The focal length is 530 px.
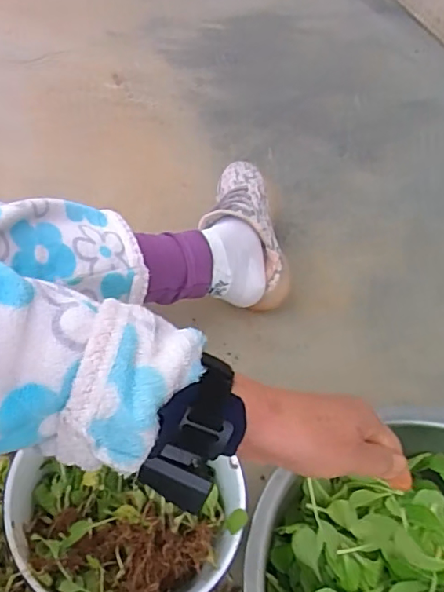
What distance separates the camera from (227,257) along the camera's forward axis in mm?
698

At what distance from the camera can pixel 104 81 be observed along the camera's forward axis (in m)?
1.07

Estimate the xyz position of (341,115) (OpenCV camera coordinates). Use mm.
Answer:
(231, -353, 1109)

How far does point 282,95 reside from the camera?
1.12 metres

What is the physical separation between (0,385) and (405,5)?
1.55 m

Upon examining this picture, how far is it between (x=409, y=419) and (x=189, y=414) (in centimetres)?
37.9

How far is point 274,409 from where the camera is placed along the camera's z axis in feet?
1.06

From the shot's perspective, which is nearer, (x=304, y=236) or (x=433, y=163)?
(x=304, y=236)

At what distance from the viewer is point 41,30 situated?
117.4 cm

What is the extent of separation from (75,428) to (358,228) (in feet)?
2.43

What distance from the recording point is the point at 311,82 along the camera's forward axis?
116.7 centimetres

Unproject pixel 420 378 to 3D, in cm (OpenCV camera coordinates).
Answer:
(27.1, 11.7, 75.8)

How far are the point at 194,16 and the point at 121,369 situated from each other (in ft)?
4.06

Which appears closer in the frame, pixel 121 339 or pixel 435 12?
pixel 121 339

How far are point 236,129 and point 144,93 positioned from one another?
0.636 feet

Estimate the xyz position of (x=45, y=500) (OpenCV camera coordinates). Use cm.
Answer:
(-18.1, 20.8, 51.2)

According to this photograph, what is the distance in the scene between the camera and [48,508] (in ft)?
1.67

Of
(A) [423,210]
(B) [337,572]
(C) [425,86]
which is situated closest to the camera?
(B) [337,572]

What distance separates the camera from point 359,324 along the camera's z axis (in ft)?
2.63

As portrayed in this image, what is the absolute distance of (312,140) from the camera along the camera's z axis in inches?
40.90

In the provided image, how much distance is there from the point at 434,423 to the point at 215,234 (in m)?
0.34

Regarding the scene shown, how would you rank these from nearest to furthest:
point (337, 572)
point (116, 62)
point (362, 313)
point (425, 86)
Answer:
point (337, 572) < point (362, 313) < point (116, 62) < point (425, 86)

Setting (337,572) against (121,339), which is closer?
(121,339)
